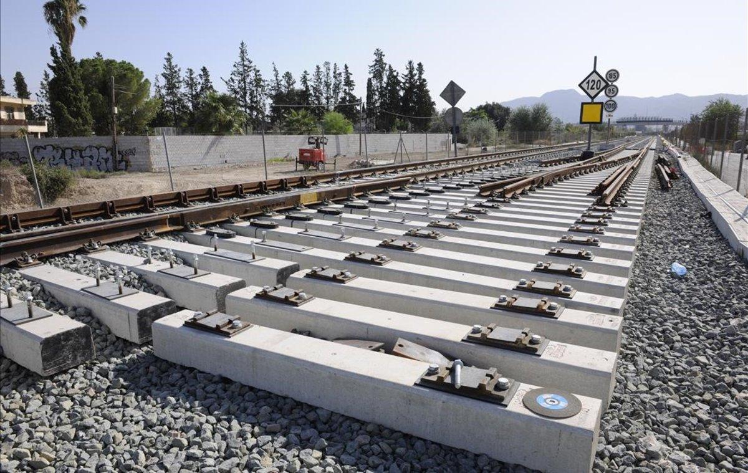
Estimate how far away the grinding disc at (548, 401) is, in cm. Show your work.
Endpoints: (522, 397), (580, 411)
Real size ≈ 29.5 cm
Size in pixels = sqrt((580 - 522)^2 + (411 - 397)^2) = 60 px
Focal length ≈ 500 px
Distance = focal length * real size / size in pixels = 500 * 29.5 / 60 = 245.8 cm
